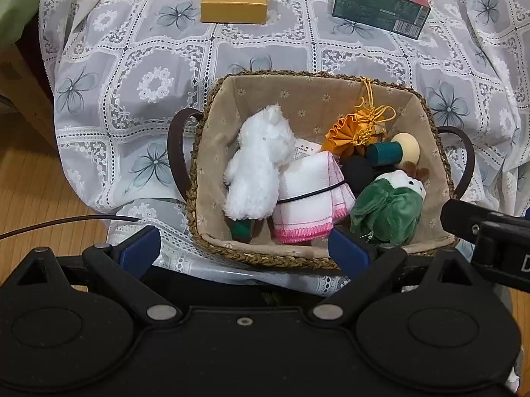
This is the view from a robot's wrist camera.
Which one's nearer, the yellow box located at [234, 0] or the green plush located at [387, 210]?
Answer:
the green plush
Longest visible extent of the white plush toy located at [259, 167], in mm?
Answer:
112 mm
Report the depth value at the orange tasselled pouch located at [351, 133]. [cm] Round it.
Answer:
26 cm
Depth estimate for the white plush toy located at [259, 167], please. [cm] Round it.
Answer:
25 cm
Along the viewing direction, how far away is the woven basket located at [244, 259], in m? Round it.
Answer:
0.20 m
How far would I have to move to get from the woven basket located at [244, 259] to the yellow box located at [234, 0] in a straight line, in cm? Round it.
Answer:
31 cm
